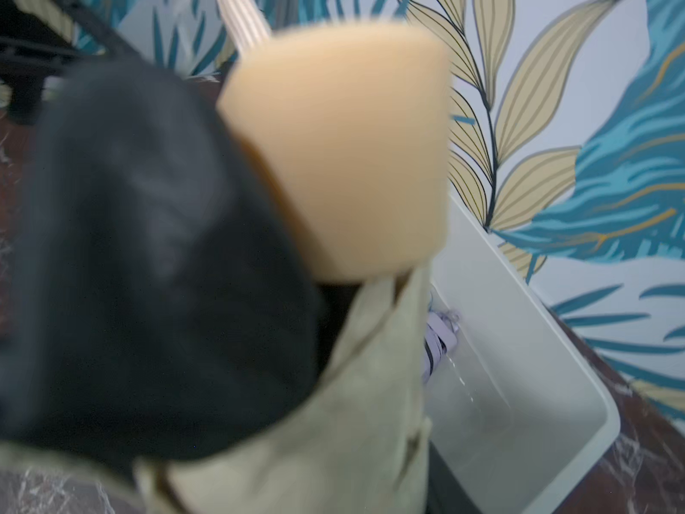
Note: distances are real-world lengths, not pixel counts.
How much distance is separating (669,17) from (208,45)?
2.515ft

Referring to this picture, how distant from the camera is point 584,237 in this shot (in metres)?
0.486

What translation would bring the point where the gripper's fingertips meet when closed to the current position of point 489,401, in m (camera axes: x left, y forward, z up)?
(-0.190, 0.281, -0.122)

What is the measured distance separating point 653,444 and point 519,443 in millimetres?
321

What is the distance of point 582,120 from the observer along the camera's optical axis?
429 millimetres

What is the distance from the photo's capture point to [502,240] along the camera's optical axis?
1.891 ft

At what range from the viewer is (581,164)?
1.477 feet

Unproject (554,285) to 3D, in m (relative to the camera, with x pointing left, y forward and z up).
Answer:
(-0.388, 0.547, -0.048)

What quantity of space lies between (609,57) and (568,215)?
206mm

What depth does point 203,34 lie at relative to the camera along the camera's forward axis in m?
0.615

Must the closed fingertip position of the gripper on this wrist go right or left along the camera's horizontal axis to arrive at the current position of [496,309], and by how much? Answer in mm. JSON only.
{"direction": "right", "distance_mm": 187}

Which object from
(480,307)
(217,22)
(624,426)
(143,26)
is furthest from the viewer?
(217,22)

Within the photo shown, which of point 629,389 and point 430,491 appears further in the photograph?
point 629,389

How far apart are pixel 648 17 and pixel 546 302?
1.340ft

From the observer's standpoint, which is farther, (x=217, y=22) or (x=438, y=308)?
(x=217, y=22)

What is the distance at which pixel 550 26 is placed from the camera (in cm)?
41.0

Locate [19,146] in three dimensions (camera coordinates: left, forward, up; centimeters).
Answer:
(46.6, 39.2, 14.9)

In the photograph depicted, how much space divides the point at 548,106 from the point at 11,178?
0.768 meters

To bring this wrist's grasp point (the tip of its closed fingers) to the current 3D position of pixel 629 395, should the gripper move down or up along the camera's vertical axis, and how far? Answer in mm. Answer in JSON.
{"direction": "down", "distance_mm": 158}

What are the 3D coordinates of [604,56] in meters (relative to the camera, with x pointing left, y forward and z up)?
(-0.343, 0.389, 0.245)

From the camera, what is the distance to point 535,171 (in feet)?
1.621

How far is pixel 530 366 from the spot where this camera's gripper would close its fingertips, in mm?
324

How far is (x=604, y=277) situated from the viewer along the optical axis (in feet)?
1.611

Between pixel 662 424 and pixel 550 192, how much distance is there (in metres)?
0.376

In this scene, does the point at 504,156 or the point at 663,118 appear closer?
the point at 663,118

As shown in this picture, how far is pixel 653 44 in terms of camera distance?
0.360 m

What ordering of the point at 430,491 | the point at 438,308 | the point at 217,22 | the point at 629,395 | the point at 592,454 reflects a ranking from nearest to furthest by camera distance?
the point at 430,491 → the point at 592,454 → the point at 438,308 → the point at 629,395 → the point at 217,22
